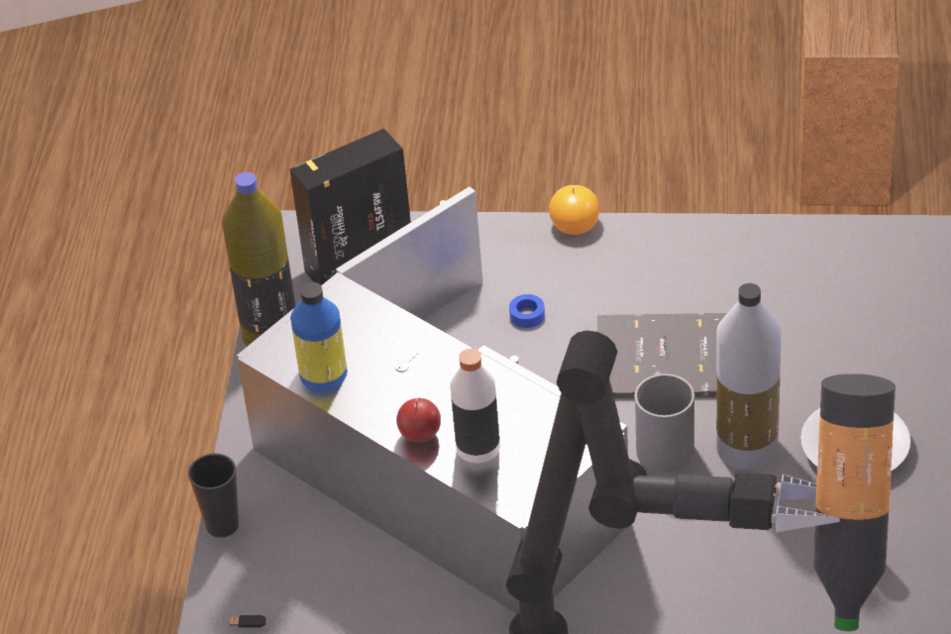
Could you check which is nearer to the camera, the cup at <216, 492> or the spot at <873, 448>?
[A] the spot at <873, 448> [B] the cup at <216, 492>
[A]

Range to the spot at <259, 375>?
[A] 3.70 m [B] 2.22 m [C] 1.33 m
[A]

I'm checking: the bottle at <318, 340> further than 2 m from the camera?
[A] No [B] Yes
[B]

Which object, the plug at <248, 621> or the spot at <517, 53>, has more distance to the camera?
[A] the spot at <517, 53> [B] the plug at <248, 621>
[A]

